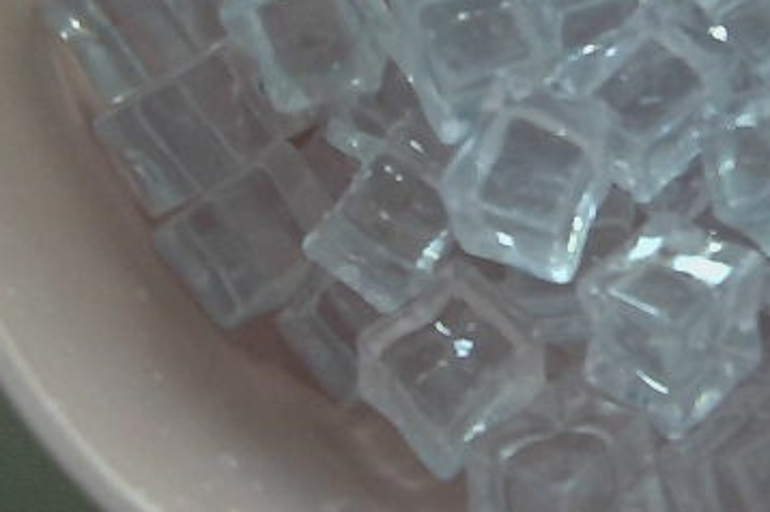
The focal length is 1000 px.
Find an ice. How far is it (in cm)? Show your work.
Position in the image: (448, 366)
Edge pixels: (390, 421), (503, 315)
Apparent size = sqrt((503 - 390)**2 + (421 - 315)**2) = 155 px
Real size ~ 2.8 cm
Depth = focal length * real size / apparent size = 1000 * 2.8 / 155 = 18.1 cm
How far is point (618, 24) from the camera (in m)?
0.183
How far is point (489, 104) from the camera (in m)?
0.180
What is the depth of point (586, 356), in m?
0.181
